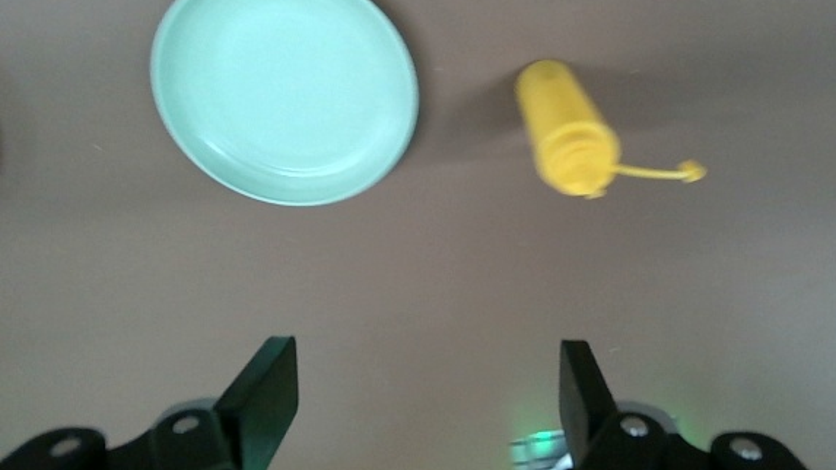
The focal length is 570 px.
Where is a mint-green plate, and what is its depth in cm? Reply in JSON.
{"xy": [286, 86], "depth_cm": 45.5}
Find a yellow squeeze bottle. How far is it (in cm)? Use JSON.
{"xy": [575, 146], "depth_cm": 33.5}
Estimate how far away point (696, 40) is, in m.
0.456
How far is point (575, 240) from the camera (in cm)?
54.4
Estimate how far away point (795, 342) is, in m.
0.623
